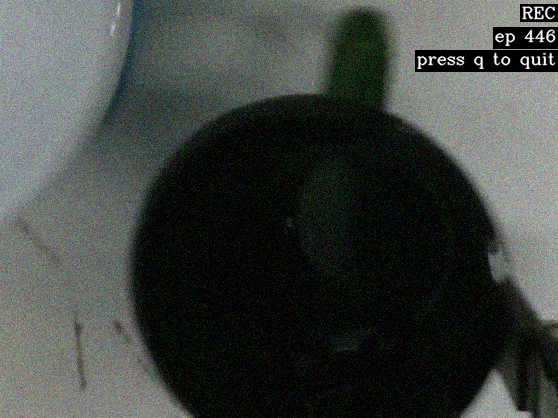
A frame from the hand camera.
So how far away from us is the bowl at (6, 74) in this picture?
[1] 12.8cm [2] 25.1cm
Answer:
[2] 25.1cm
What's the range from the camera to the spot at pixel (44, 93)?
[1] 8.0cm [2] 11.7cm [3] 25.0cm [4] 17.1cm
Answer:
[3] 25.0cm
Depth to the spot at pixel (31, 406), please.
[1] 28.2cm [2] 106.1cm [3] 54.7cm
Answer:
[1] 28.2cm
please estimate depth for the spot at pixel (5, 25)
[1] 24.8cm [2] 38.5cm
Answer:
[1] 24.8cm
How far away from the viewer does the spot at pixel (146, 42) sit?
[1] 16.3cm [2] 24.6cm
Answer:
[2] 24.6cm
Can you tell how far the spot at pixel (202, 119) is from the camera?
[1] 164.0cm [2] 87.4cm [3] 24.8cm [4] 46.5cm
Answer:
[3] 24.8cm
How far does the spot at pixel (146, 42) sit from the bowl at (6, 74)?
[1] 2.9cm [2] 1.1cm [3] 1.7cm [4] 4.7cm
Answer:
[4] 4.7cm
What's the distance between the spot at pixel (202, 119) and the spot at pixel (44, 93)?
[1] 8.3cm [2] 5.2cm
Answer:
[2] 5.2cm
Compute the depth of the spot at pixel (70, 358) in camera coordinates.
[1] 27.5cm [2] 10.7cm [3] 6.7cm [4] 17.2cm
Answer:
[1] 27.5cm
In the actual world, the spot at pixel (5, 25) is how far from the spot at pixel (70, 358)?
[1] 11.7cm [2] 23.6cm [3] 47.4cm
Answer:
[1] 11.7cm
